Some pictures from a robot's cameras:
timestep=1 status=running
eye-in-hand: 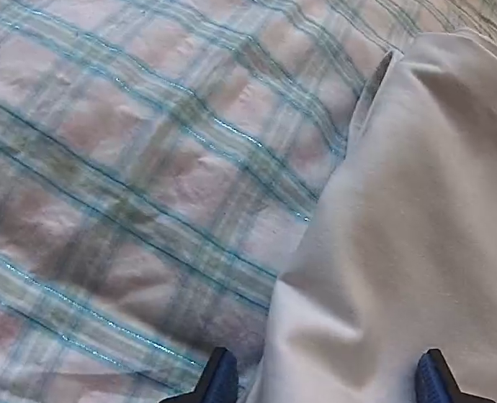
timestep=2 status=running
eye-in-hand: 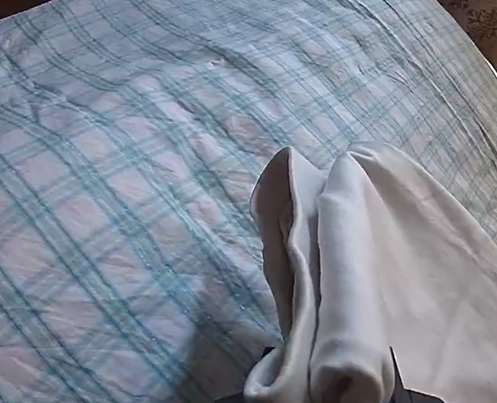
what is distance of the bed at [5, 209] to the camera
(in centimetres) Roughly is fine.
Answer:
18 cm.
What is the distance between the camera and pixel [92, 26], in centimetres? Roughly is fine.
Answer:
34 cm.
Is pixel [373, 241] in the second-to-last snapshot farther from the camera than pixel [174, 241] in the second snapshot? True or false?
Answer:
False.
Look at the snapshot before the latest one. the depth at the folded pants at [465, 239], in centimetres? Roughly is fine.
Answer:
12 cm.
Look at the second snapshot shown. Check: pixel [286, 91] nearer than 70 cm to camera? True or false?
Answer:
True.
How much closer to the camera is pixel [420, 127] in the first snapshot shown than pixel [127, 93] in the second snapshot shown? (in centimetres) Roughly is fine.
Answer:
15 cm.
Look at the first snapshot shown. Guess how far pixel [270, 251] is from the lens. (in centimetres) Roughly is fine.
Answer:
13 cm.
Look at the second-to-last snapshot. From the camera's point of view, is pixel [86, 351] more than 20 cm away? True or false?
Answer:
False.
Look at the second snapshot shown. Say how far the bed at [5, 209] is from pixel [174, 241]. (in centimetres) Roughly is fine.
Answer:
9 cm.
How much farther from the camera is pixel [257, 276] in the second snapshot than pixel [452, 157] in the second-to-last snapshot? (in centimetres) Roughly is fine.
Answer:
12 cm.
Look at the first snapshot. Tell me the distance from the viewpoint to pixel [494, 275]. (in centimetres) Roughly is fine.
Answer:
13 cm.
